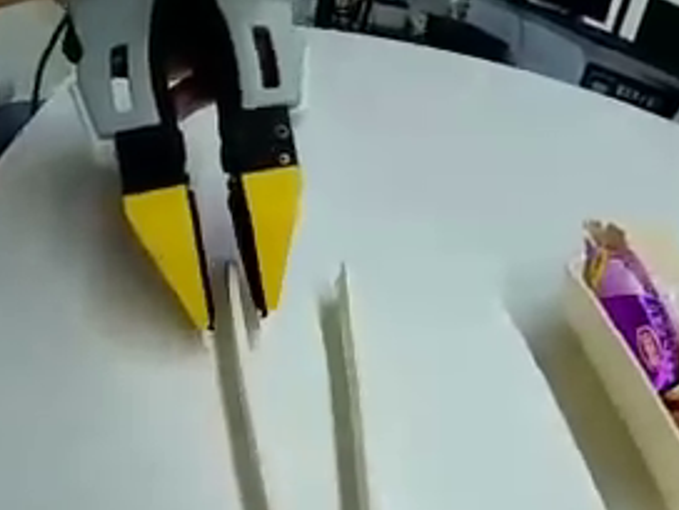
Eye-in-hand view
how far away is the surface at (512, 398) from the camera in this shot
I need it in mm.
about 182 mm
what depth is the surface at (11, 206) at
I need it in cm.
about 22 cm
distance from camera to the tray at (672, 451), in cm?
about 14 cm
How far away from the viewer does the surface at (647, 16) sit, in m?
about 3.03 m
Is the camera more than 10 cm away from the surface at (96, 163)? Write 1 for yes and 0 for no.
1
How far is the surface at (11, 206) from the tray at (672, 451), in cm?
about 30 cm
